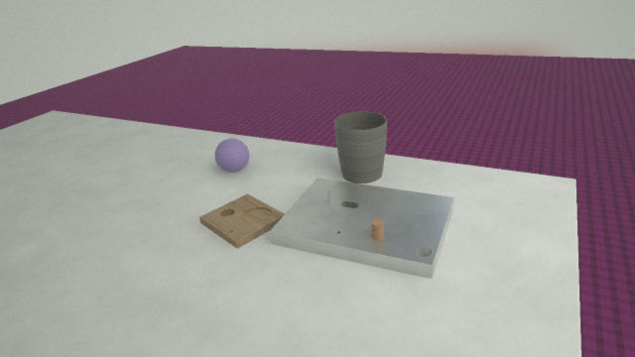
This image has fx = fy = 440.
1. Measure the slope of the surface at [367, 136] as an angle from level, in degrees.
89
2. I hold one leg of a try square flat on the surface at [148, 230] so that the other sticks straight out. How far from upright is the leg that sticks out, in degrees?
0
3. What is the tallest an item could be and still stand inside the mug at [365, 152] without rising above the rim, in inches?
3.3
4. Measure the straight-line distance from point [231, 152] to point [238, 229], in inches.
7.0
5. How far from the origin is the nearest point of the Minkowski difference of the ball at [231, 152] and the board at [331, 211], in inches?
5.2
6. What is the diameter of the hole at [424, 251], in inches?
0.6
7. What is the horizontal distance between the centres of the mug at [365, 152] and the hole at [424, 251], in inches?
9.2
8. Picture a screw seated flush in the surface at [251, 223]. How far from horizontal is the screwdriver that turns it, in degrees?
82
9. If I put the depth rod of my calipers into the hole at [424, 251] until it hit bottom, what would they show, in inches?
0.3
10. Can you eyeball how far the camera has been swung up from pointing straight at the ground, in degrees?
62
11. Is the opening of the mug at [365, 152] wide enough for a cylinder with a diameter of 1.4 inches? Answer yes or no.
yes
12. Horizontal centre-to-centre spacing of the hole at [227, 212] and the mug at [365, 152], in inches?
8.8
